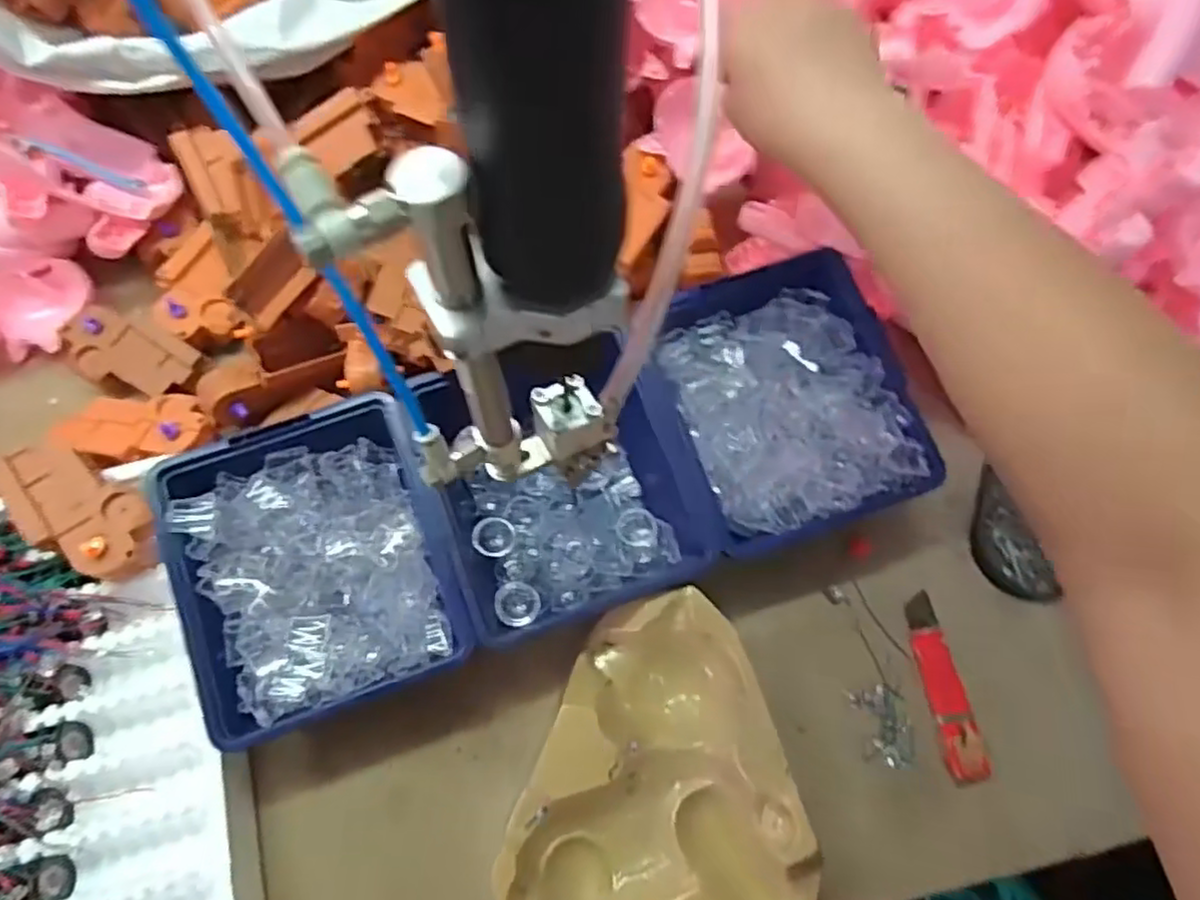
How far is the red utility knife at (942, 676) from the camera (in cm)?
40.6
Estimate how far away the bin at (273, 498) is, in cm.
39.8
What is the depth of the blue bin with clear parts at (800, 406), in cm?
43.9
